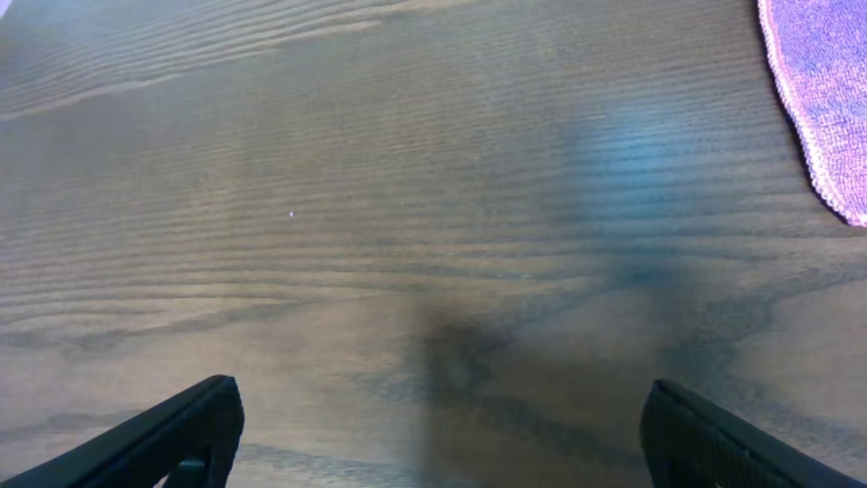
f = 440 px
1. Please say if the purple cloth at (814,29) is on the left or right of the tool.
right
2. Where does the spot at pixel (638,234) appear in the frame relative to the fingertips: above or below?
above
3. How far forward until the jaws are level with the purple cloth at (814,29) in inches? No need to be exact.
5
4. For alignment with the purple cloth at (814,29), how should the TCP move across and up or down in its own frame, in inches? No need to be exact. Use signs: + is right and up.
6, 3
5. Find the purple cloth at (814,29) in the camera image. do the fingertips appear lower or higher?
lower
